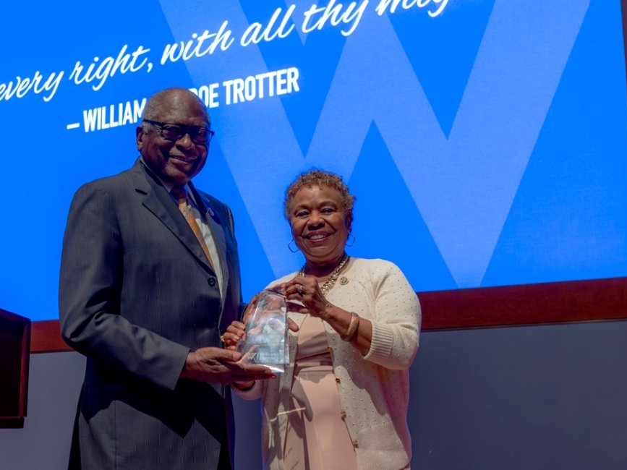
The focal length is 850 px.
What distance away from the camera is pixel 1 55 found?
159 inches

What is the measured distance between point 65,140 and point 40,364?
0.99 meters

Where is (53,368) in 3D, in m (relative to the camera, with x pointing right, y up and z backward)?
(-1.08, -0.55, -3.52)

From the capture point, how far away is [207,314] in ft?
6.93

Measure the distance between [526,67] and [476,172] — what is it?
39cm

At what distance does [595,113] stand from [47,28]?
2546mm

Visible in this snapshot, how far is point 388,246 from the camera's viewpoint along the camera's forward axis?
2.99 metres

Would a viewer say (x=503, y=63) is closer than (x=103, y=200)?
No

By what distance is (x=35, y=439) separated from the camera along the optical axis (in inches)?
138

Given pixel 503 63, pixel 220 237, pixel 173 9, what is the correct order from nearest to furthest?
1. pixel 220 237
2. pixel 503 63
3. pixel 173 9

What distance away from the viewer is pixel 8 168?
3878mm

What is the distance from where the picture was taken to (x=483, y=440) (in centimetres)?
268

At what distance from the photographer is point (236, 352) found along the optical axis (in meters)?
1.93

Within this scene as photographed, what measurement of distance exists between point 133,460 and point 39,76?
97.0 inches

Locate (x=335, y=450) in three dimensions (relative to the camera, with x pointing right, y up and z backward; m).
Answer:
(0.05, -0.55, -2.14)

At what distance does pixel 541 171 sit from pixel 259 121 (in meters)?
1.15

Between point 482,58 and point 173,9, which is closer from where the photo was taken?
point 482,58

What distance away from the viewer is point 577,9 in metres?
2.77

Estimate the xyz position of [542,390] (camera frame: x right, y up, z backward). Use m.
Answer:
(0.71, -0.48, -2.62)

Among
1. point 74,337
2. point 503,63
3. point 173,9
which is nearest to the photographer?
point 74,337

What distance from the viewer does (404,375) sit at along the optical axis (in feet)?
7.50

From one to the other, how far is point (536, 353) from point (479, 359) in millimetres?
190
